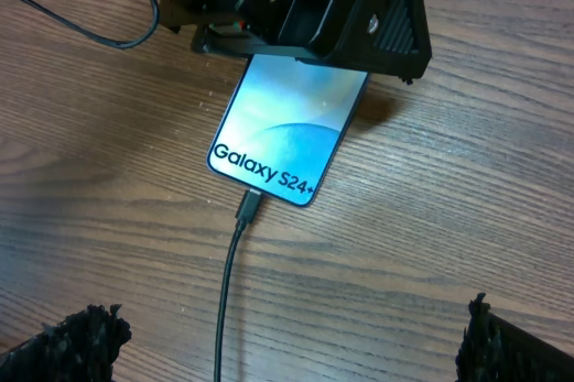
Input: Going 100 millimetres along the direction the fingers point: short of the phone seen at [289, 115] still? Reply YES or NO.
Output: YES
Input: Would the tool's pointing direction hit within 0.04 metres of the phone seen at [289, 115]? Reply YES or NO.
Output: YES
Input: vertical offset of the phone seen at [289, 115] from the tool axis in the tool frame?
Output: 21 millimetres up
